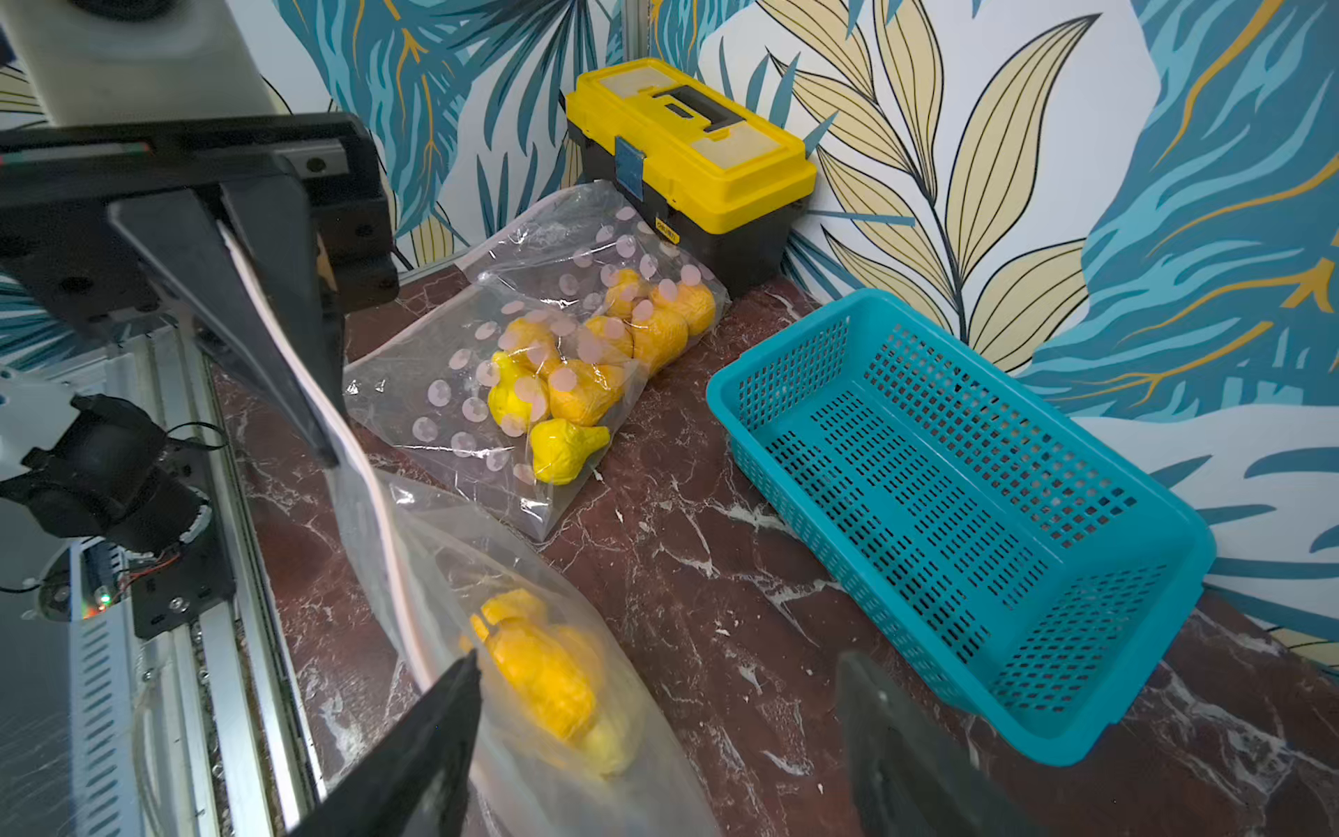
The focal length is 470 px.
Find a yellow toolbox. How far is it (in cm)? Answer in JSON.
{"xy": [708, 169], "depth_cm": 53.4}
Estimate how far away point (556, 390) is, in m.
0.484
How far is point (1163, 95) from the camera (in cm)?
35.8
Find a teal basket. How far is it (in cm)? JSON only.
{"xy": [1011, 550], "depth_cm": 46.8}
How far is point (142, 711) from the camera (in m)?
0.378
